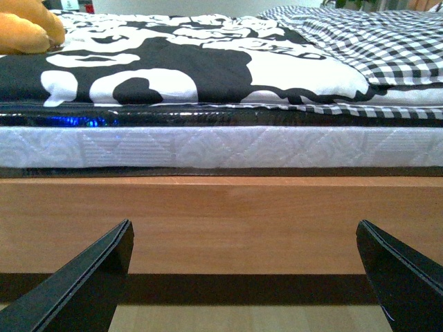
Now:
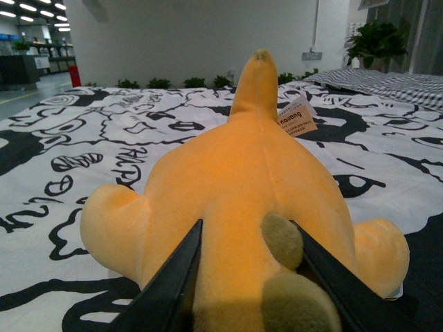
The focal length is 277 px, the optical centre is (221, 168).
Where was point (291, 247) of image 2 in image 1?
moved
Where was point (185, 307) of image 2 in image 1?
on the gripper
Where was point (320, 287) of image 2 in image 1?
on the gripper
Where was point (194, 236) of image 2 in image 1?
on the gripper
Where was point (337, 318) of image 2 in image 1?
on the gripper
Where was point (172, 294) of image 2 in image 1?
on the gripper
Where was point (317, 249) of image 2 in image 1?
on the gripper
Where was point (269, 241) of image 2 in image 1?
moved
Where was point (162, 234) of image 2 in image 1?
out of view
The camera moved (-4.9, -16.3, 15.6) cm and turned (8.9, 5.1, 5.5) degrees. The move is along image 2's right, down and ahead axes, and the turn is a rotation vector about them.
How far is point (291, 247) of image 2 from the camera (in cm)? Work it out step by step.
Match in image 1: it moved, so can't triangulate
Depth ≈ 8.1 cm
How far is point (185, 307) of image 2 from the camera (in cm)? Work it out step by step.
Match in image 1: it moves with the camera, so can't triangulate
Depth ≈ 6.7 cm
